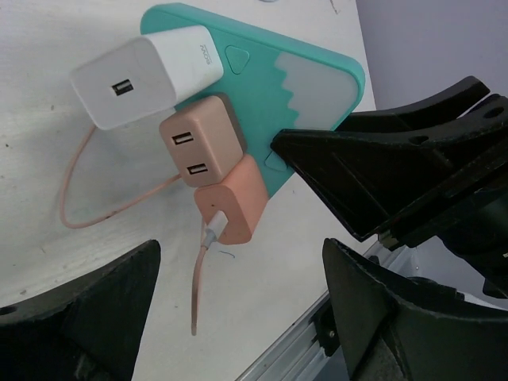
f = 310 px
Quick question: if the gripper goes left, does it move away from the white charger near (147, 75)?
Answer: No
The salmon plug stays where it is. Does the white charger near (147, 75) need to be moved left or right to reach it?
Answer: right
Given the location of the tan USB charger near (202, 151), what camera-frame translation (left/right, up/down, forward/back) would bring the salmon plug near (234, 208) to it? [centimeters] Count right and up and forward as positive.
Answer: [-1.5, 2.9, -1.6]
